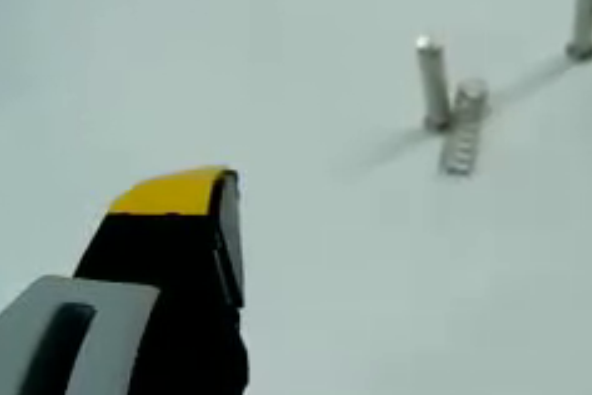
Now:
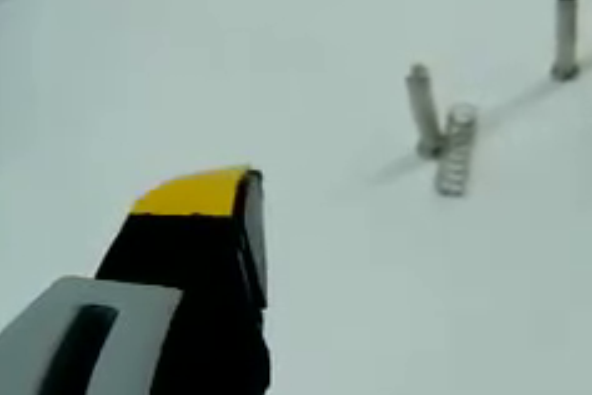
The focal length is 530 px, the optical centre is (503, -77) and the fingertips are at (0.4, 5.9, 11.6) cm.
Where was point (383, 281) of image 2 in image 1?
[380, 263]
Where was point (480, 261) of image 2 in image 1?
[484, 245]
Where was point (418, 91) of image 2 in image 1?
[429, 63]
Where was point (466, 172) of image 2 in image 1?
[474, 150]
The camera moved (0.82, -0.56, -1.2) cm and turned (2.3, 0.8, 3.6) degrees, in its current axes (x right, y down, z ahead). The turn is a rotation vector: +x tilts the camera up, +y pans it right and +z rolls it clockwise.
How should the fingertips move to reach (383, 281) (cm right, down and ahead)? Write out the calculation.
In image 1: (380, 263)
Lens distortion: too large to triangulate
Depth by eye ≈ 19.4 cm
Right of the camera ≈ -5.4 cm
Down from the camera ≈ 16.1 cm
Offset = (right, down, depth) - fingertips = (-5.4, 16.1, 19.4) - (0.4, 5.9, 11.6) = (-5.8, 10.2, 7.8) cm
Would closing now pinch that exact spot? no
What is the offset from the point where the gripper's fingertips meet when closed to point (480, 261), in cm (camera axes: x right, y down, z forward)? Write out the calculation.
In image 1: (484, 245)
Lens distortion: too large to triangulate
Depth by eye ≈ 20.4 cm
Right of the camera ≈ -1.0 cm
Down from the camera ≈ 15.3 cm
Offset = (right, down, depth) - fingertips = (-1.0, 15.3, 20.4) - (0.4, 5.9, 11.6) = (-1.4, 9.4, 8.8) cm
Would closing now pinch that exact spot? no
